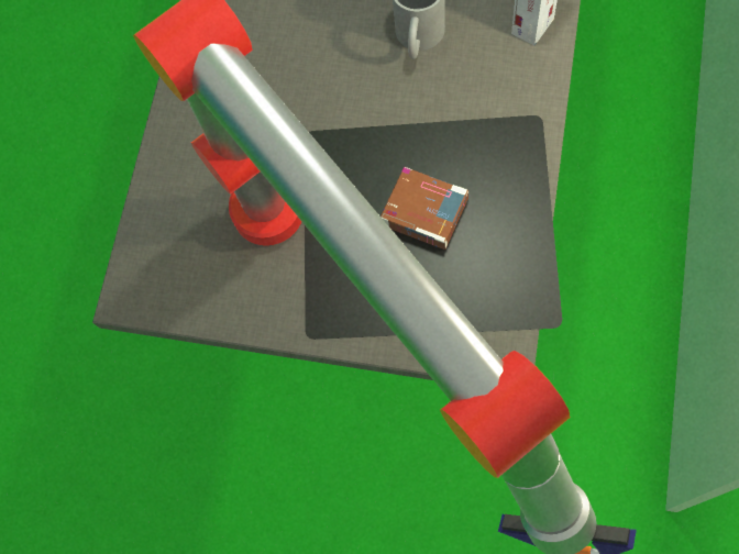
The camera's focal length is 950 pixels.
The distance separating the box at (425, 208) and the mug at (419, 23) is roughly 9 inches.
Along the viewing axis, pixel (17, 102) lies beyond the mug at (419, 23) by 40 inches.
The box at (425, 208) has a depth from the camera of 46 inches.
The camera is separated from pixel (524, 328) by 44 inches.
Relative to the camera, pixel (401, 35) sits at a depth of 49 inches.
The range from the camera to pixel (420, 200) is 46 inches.
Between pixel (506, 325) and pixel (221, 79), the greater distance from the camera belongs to pixel (506, 325).
